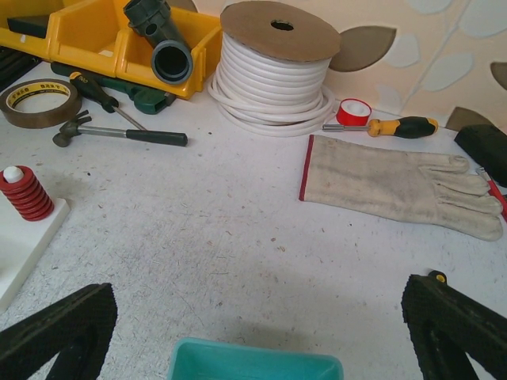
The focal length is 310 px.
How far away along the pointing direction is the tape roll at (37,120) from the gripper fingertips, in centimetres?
32.9 centimetres
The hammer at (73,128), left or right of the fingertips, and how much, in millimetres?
241 millimetres left
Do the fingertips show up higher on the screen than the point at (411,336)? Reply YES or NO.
YES
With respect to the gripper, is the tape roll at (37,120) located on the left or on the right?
left
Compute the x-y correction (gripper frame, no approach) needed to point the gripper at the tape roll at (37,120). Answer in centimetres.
29.3 centimetres left / 3.0 centimetres down
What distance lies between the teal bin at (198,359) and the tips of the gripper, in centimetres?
15.1 centimetres
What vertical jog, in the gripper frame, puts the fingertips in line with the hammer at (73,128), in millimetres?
38 millimetres down
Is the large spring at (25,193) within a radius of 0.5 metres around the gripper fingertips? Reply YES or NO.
YES
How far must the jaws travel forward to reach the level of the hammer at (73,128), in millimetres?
319 millimetres
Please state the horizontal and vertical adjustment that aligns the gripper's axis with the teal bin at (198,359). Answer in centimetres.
3.9 centimetres left / 13.1 centimetres down
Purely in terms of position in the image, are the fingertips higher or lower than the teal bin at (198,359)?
higher
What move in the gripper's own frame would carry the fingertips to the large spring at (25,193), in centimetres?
21.4 centimetres left / 5.9 centimetres down / 17.7 centimetres forward
